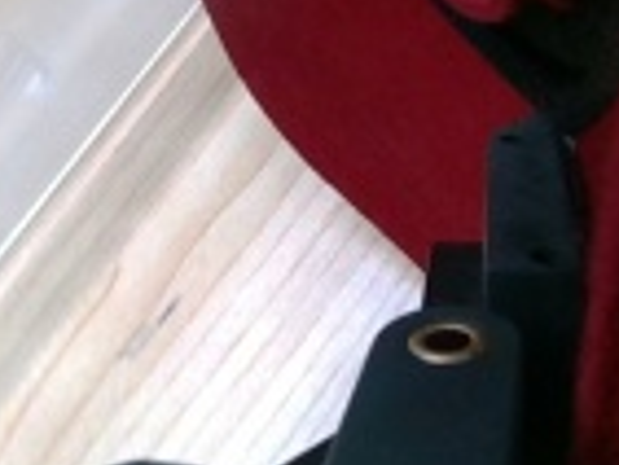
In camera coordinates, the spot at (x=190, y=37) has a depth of 28.7 centimetres.
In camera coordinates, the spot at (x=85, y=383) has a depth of 24.8 centimetres.
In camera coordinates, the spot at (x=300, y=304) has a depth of 23.4 centimetres.
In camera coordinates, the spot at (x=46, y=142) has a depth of 26.9 centimetres.
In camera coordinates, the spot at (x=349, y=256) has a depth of 23.4 centimetres.
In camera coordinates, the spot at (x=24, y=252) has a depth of 27.4 centimetres.
